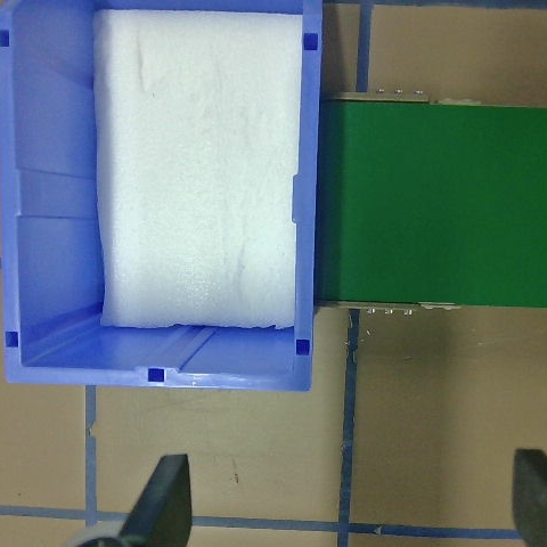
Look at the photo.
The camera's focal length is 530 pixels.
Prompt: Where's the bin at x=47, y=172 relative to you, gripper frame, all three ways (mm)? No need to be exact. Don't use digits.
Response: left one hundred ninety-seven millimetres; up one hundred five millimetres; forward two hundred twenty-four millimetres

